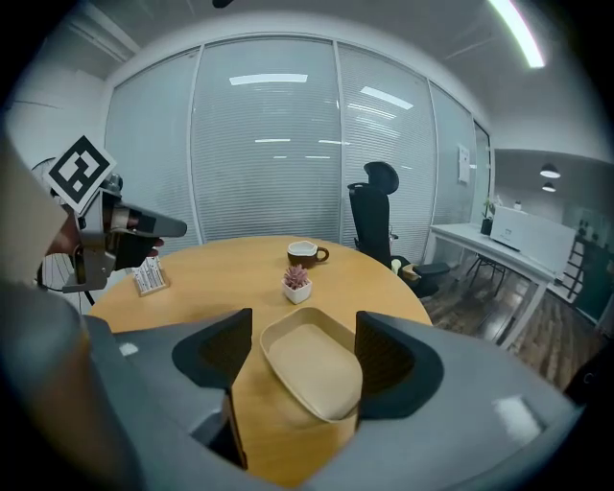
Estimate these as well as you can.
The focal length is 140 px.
**Question:** Which is nearer to us in this shot, pixel x=213, y=288 or the container near x=312, y=369?
**Answer:** the container near x=312, y=369

**Question:** Estimate depth: pixel x=344, y=303. Use cm.
**Answer:** 29.5 cm

**Question:** camera distance: pixel x=436, y=214 less than pixel x=257, y=153? Answer yes or no.
**Answer:** no

**Question:** what depth is pixel x=242, y=305 at
Use cm.
**Answer:** 28.8 cm

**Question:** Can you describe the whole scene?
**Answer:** A gripper reaches over a round wooden table in an office, and a second gripper with a black and white square marker is at the left. A few small items sit on the table, and behind it are an office chair and glass panels with blinds. A white desk stands on a wood-look floor to the right.

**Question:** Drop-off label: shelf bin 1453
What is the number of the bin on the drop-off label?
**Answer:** Bin 1453

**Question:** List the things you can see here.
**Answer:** A beige tray, a small plant in a white pot, a dark cup with a white inside, a small card with printing, a round table, two grippers, a black office chair and a white desk.

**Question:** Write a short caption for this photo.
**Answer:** A gripper's view of a round wooden table in an office.

